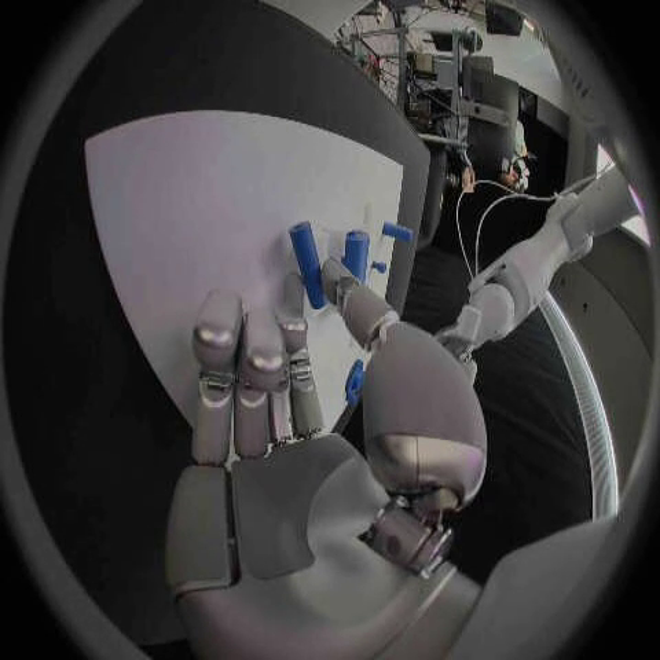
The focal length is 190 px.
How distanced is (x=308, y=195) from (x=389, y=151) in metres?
0.19

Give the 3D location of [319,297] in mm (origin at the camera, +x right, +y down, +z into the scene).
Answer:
(-4, -20, 143)

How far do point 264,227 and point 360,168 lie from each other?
126 millimetres

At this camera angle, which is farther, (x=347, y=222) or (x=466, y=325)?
(x=466, y=325)

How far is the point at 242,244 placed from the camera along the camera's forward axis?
0.307 feet

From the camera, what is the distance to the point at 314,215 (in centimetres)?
13.3

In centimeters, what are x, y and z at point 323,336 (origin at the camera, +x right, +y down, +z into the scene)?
(-0.1, 0.6, 20.8)

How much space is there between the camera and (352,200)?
16.7 cm

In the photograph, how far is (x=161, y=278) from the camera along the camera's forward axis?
0.204ft

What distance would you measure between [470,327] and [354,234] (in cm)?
27.5

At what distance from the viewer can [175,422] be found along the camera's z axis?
0.09 metres

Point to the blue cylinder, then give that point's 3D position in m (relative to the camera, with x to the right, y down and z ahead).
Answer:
[308,263], at (-0.011, -0.036, 0.123)

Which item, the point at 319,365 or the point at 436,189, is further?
the point at 436,189

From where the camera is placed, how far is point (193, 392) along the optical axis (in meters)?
0.09

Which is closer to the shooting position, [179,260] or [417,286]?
[179,260]

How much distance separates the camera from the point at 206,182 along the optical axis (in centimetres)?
6.5

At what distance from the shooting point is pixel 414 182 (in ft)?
1.18

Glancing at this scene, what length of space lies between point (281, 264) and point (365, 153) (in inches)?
5.50
